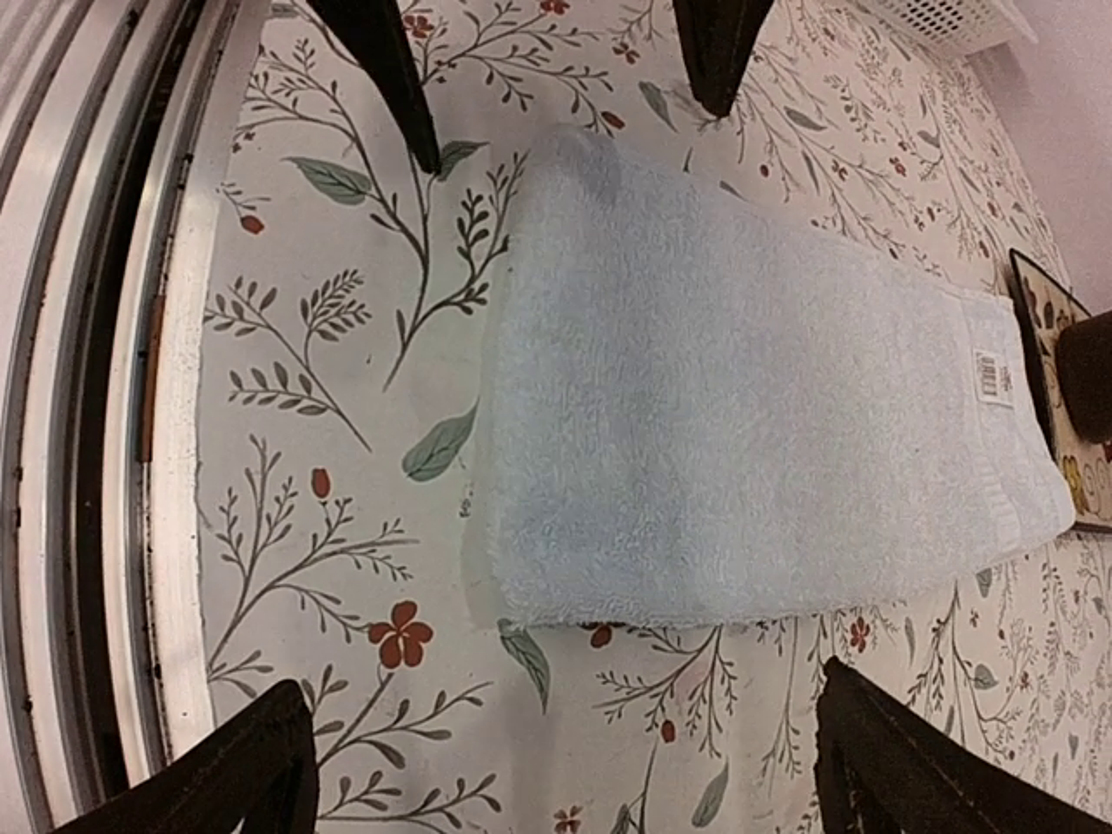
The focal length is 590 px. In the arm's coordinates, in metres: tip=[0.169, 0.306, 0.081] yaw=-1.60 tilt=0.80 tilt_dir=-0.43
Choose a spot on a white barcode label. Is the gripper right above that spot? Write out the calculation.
White barcode label: pixel (994, 374)
Going straight down, the gripper lands at: (469, 661)
Gap right in the image ≈ 0.294 m
Gap up in the image ≈ 0.119 m
Image right, in the arm's axes = (cos(yaw), sin(yaw)) = (cos(-1.60), sin(-1.60)) = (-0.029, -1.000)
Image up, in the arm's axes = (-sin(yaw), cos(yaw)) = (1.000, -0.029)
Move = gap right · image right + gap up · image up = 0.294 · (-0.029, -1.000) + 0.119 · (1.000, -0.029) = (0.110, -0.297) m
Goal = tip + move = (0.169, 0.306) + (0.110, -0.297) = (0.279, 0.009) m
Distance to move = √(0.110² + (-0.297)²) = 0.317 m
Lined up (within 0.02 m)? 0.317 ≥ 0.02, so no
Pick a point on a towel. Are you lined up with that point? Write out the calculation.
Towel: pixel (754, 417)
Going straight down, the gripper lands at: (469, 661)
Gap right in the image ≈ 0.098 m
Gap up in the image ≈ 0.078 m
Image right, in the arm's axes = (cos(yaw), sin(yaw)) = (cos(-1.60), sin(-1.60)) = (-0.029, -1.000)
Image up, in the arm's axes = (-sin(yaw), cos(yaw)) = (1.000, -0.029)
Move = gap right · image right + gap up · image up = 0.098 · (-0.029, -1.000) + 0.078 · (1.000, -0.029) = (0.075, -0.100) m
Goal = tip + move = (0.169, 0.306) + (0.075, -0.100) = (0.244, 0.206) m
Distance to move = √(0.075² + (-0.100)²) = 0.125 m
Lined up (within 0.02 m)? 0.125 ≥ 0.02, so no
